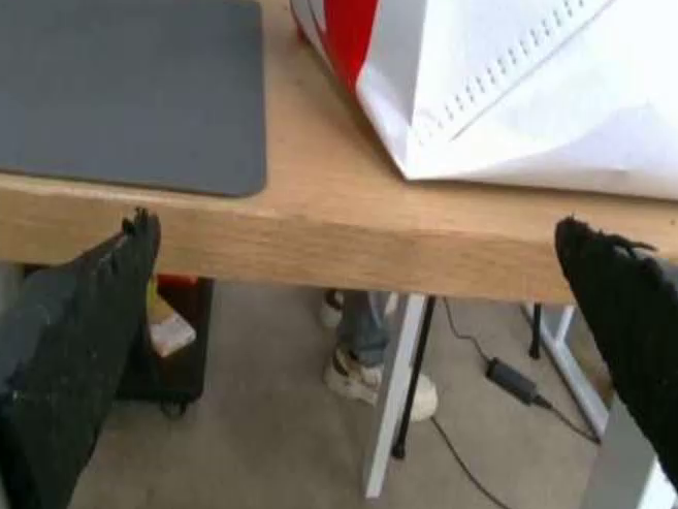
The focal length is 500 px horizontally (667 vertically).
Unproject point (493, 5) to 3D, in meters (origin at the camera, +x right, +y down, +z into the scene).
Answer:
(0.061, -0.074, 0.196)

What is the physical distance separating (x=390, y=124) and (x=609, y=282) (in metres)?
0.12

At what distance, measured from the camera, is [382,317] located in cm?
130.5

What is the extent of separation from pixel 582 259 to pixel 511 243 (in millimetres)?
78

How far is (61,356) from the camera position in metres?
0.08

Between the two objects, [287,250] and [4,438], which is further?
[287,250]

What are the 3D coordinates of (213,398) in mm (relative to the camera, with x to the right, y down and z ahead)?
(-298, 254, 1186)

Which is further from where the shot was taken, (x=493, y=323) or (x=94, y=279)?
(x=493, y=323)

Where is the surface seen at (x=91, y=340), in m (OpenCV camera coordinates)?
(-0.046, 0.012, 0.093)

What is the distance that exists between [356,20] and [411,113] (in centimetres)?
4.7

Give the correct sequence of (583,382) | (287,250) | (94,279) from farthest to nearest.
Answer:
(583,382) > (287,250) > (94,279)

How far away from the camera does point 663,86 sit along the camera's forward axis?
21.4 cm

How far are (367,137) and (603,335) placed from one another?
15.7 cm

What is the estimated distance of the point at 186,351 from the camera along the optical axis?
118.9cm

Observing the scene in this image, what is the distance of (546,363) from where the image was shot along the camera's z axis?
1.58m

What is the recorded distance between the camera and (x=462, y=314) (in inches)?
65.62

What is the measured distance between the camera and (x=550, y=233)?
198mm

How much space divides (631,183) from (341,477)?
0.97 m

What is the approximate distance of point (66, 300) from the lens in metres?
0.09

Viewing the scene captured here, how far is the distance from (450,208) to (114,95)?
165mm

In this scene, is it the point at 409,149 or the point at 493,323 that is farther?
the point at 493,323

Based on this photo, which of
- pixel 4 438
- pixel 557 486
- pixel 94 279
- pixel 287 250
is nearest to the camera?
pixel 4 438

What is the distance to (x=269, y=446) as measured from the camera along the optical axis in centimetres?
112.3
